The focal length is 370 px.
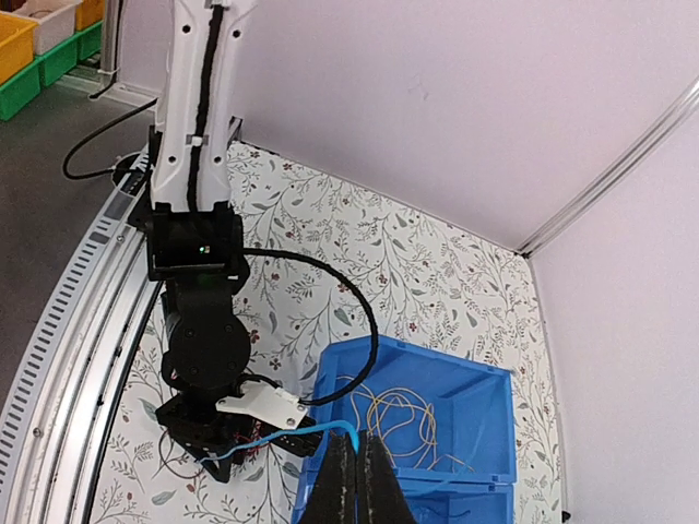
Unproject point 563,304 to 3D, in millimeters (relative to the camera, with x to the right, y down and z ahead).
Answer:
(461, 96, 716)

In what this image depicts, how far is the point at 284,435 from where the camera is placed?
0.958ft

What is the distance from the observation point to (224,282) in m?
0.245

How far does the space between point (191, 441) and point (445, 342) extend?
41.8 centimetres

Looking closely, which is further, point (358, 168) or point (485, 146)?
point (358, 168)

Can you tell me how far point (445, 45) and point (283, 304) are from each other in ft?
1.576

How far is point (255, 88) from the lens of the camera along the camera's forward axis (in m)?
0.627

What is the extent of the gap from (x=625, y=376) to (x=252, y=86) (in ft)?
2.806

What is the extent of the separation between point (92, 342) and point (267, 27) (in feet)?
1.773

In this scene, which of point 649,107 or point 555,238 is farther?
point 555,238

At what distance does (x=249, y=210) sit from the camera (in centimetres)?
56.7

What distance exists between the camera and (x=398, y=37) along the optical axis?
0.528 meters

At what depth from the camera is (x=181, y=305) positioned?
0.219 m

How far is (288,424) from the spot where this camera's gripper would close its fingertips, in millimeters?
225

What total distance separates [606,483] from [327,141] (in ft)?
2.707

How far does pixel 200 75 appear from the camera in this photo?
0.689ft

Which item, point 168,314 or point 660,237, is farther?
point 660,237

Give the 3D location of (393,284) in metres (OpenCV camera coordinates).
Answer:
(0.070, 0.040, 0.606)

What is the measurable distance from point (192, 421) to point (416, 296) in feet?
1.379

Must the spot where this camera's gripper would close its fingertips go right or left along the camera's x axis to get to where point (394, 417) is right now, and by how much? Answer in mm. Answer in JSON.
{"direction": "right", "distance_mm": 57}

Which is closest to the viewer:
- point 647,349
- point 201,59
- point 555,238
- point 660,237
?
point 201,59

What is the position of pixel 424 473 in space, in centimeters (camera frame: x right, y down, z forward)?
(7.3, 21.3, 32.5)

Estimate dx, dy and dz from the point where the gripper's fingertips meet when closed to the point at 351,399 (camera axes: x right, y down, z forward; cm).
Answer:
(-0.1, 12.6, 36.0)

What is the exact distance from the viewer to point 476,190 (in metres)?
0.764

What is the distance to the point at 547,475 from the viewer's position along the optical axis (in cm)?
51.1

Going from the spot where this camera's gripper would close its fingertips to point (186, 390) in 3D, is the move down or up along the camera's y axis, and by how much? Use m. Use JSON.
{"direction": "down", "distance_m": 0.062}

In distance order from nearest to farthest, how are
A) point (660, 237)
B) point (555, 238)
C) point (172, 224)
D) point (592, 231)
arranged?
1. point (172, 224)
2. point (660, 237)
3. point (592, 231)
4. point (555, 238)
